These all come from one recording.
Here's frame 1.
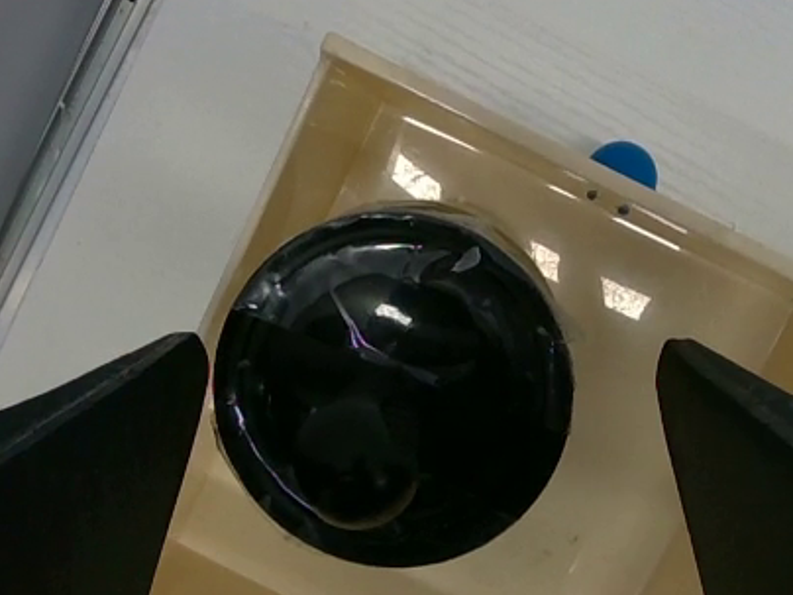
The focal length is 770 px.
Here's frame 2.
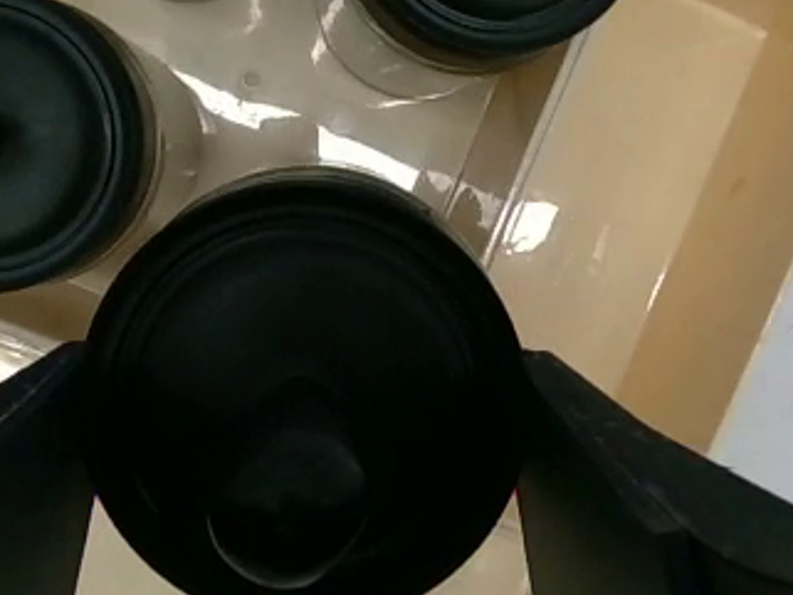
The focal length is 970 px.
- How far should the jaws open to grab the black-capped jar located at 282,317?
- 6.3 cm
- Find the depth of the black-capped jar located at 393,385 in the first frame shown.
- 11.5 cm
